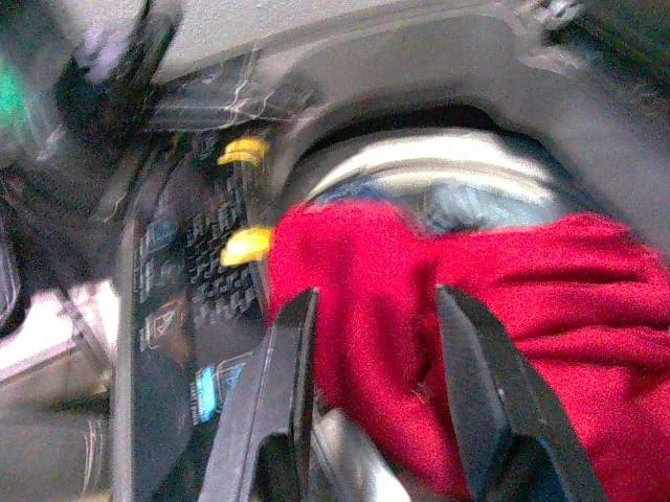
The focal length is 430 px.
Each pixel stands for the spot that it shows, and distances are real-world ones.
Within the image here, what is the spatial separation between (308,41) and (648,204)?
31.9cm

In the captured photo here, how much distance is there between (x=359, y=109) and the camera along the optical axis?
426 millimetres

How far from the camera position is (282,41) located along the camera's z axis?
0.379m

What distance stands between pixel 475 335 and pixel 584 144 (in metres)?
0.390

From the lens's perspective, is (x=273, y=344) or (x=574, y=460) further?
(x=273, y=344)

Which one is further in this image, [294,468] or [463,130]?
[463,130]

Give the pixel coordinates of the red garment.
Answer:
[504,281]

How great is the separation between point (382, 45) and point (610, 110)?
0.206 m

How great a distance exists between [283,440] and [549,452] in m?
0.041

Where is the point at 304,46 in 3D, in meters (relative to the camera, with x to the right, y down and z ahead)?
(-0.028, -0.172, 0.367)

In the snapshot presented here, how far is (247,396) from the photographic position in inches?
2.87

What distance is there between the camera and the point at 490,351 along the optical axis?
0.267 ft

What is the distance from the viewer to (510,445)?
2.68 inches

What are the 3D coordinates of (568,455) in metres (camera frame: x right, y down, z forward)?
(0.035, 0.032, 0.063)

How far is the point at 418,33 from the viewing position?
0.393 m

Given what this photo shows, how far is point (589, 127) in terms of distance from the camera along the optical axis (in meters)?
0.383

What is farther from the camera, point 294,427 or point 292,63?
point 292,63

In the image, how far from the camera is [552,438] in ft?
0.214
